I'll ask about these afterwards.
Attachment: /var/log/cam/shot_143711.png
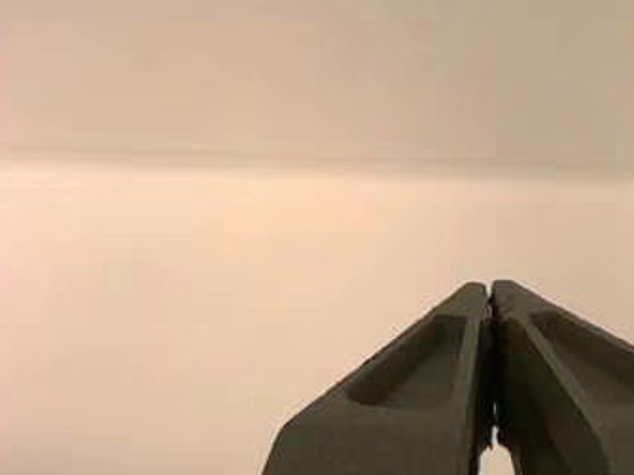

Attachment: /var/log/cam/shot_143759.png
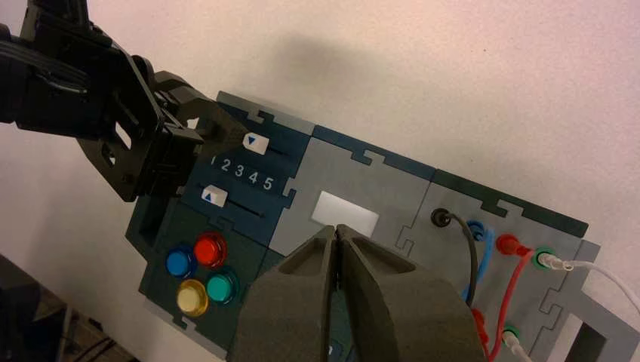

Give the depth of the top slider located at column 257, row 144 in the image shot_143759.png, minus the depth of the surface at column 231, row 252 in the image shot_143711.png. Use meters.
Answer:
-0.320m
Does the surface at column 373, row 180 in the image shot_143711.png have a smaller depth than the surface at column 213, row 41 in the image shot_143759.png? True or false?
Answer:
false
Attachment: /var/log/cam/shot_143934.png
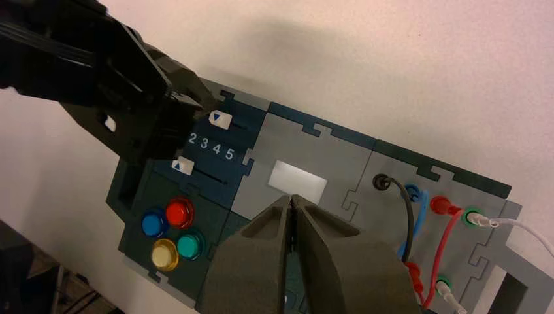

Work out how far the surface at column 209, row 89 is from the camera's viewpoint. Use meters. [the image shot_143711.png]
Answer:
0.625m
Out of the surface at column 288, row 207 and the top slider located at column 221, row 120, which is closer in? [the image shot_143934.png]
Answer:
the surface at column 288, row 207
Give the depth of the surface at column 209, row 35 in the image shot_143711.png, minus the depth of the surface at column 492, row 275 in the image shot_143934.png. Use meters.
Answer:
0.343m
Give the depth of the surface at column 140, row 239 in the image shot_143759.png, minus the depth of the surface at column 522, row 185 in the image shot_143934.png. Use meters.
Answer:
0.051m
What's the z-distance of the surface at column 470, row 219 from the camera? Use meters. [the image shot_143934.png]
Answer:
0.199m
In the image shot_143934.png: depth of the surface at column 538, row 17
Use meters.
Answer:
0.262m
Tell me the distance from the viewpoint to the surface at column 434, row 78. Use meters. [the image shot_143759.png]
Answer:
0.312m
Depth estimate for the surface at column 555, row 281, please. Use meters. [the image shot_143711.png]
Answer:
0.526m
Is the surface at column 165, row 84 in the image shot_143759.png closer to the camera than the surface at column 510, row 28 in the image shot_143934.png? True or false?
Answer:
true
